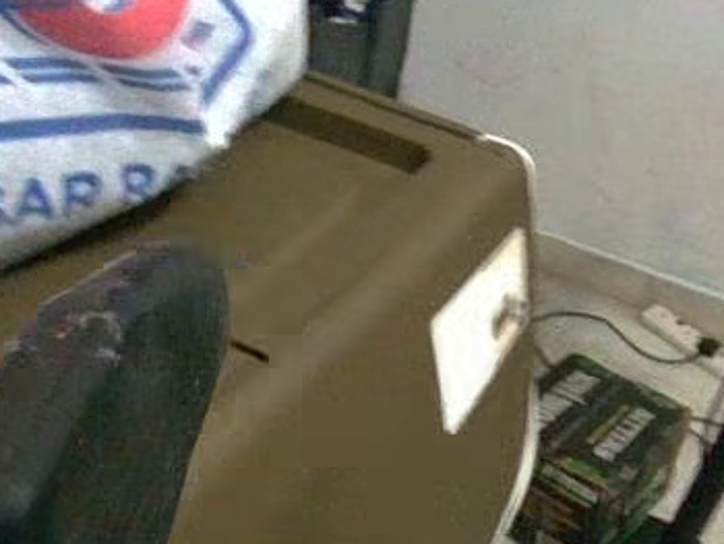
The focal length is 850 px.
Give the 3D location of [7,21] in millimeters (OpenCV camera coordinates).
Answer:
(-99, -70, 242)

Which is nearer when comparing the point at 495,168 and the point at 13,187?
the point at 13,187

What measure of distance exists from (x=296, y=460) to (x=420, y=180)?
0.501ft

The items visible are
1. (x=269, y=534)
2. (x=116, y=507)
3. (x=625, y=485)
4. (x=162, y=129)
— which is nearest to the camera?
(x=116, y=507)

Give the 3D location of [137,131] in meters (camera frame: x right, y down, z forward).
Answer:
(-0.073, -0.046, 0.283)

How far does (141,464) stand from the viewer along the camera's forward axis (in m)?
0.079

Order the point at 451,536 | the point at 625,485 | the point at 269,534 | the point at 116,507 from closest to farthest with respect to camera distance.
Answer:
the point at 116,507, the point at 269,534, the point at 451,536, the point at 625,485

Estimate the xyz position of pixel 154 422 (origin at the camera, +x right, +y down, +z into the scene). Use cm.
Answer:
(-1.9, 1.4, 8.1)

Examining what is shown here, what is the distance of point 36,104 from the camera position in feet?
0.838

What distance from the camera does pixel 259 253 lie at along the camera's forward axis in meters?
0.306

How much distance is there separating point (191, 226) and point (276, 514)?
0.411 ft

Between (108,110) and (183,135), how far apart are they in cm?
2.7

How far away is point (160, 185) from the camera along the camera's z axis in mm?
301

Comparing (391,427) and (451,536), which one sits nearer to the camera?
(391,427)

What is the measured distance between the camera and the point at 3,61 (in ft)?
0.808

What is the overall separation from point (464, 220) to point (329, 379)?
0.368 ft

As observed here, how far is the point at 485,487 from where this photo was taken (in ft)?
1.311

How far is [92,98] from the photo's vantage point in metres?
0.269

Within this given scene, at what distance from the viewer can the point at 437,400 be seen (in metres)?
0.332

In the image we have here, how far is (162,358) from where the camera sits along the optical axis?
83 mm

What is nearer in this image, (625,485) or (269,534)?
(269,534)

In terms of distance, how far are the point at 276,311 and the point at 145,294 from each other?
191mm

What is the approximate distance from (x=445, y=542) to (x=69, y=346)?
321 mm
